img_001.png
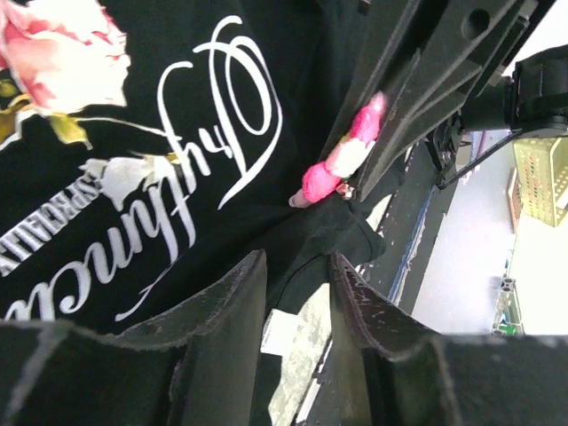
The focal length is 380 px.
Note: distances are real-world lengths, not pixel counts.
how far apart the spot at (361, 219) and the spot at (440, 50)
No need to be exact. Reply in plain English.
~162 mm
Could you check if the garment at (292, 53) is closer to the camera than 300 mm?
Yes
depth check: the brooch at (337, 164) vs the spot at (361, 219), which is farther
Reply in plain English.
The spot at (361, 219) is more distant.
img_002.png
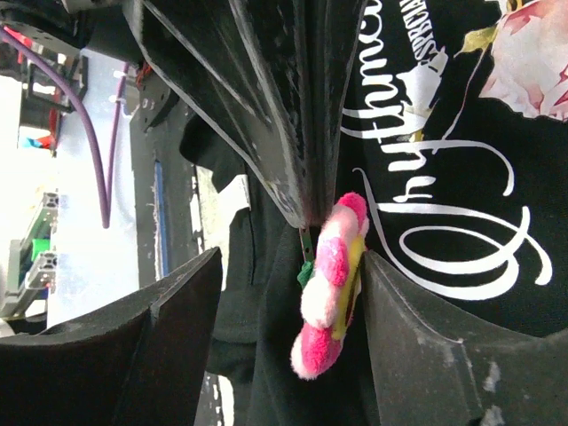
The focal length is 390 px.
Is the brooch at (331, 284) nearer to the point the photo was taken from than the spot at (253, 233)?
Yes
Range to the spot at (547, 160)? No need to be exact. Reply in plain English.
The depth is 120 mm.
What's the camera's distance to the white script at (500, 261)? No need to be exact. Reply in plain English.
The depth is 129 mm.
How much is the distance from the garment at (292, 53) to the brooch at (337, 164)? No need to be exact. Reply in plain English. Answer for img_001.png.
About 109 mm.
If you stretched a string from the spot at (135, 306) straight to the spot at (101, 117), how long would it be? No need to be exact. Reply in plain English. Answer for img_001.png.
My estimate is 80 mm.
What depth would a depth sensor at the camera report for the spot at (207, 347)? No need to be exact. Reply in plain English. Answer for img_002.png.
The spot at (207, 347) sits about 129 mm away.
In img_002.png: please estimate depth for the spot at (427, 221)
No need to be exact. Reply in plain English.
About 151 mm.
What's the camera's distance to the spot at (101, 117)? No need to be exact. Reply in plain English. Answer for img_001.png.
Approximately 159 mm.
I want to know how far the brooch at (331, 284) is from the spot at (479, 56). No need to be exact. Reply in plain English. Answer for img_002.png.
I'd say 103 mm.
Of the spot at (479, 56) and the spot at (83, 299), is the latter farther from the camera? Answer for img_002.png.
Yes
